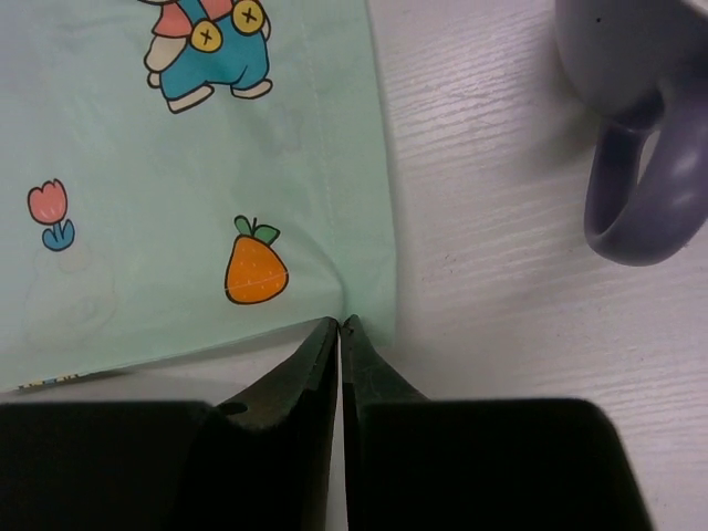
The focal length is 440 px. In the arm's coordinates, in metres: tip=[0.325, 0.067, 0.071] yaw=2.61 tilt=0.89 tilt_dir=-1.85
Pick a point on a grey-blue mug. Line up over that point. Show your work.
Grey-blue mug: at (633, 54)
Spot straight below the gripper: (371, 311)
Error right in the picture ≈ 0.078 m
Error up in the picture ≈ 0.064 m
Picture right, in the arm's axes = (cos(yaw), sin(yaw)) = (cos(2.61), sin(2.61)) = (-0.862, 0.507)
Picture up, in the arm's axes = (-sin(yaw), cos(yaw)) = (-0.507, -0.862)
Move = error right × picture right + error up × picture up = 0.078 × (-0.862, 0.507) + 0.064 × (-0.507, -0.862) = (-0.100, -0.016) m
New position = tip + move = (0.325, 0.067) + (-0.100, -0.016) = (0.225, 0.051) m
Length of the move = √((-0.100)² + (-0.016)²) = 0.101 m
Lined up already (within 0.02 m)? 0.101 ≥ 0.02, so no
